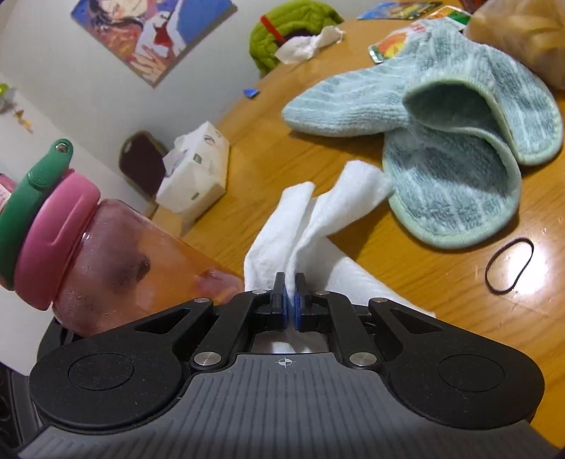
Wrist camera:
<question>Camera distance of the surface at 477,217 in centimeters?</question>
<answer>Depth: 10.5 cm.</answer>
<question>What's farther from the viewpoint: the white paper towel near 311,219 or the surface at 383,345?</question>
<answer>I think the white paper towel near 311,219.</answer>
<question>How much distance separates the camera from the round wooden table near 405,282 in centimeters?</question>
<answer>Close to 12.3 cm.</answer>
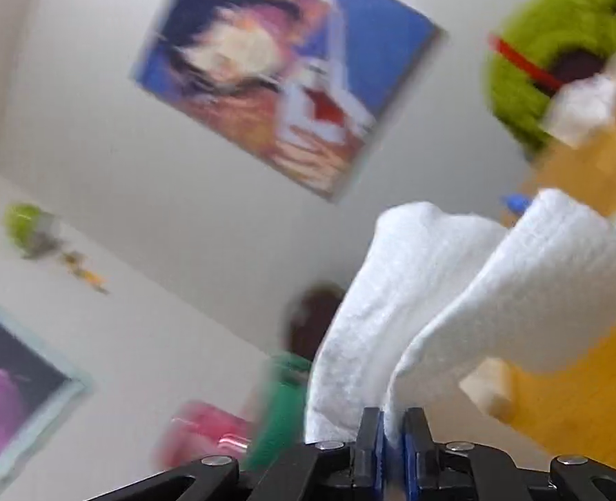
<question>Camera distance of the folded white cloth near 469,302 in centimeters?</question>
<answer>Depth: 12.4 cm.</answer>
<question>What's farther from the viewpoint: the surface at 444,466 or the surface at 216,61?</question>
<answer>I think the surface at 216,61.</answer>
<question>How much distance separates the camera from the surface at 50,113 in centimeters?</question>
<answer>Close to 204.2 cm.</answer>
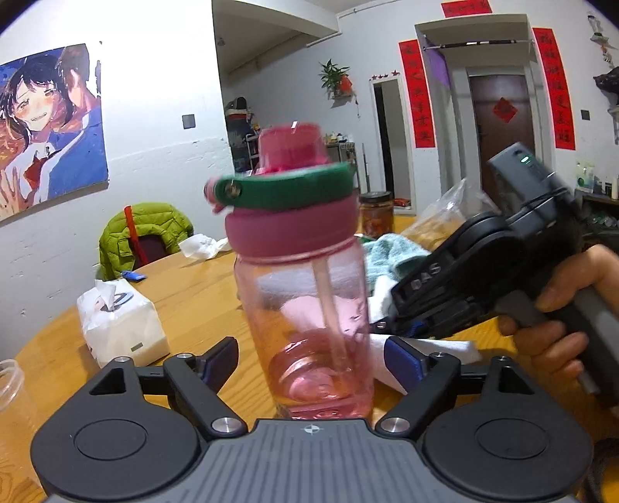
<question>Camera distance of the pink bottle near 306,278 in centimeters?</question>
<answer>Depth: 13.0 cm.</answer>
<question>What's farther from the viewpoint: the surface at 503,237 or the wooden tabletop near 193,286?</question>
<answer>I think the wooden tabletop near 193,286.</answer>
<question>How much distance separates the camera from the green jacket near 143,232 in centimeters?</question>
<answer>Close to 124.3 cm.</answer>
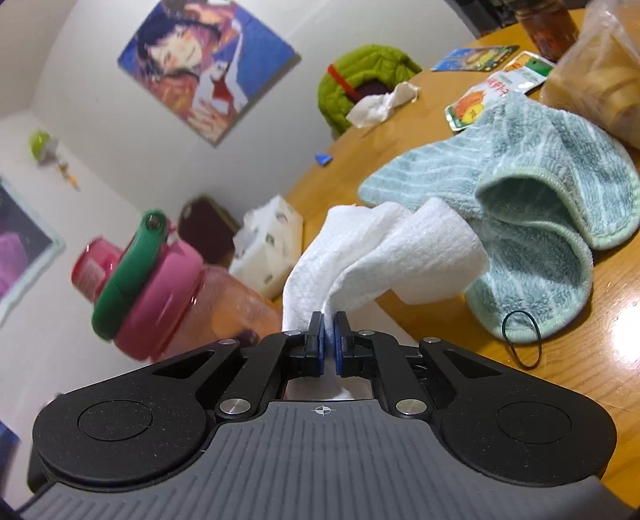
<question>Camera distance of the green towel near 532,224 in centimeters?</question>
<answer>Depth: 12.0 cm.</answer>
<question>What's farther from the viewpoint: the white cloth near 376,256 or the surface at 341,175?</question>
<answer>I think the surface at 341,175.</answer>
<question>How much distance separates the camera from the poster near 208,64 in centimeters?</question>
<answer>Close to 128.2 cm.</answer>
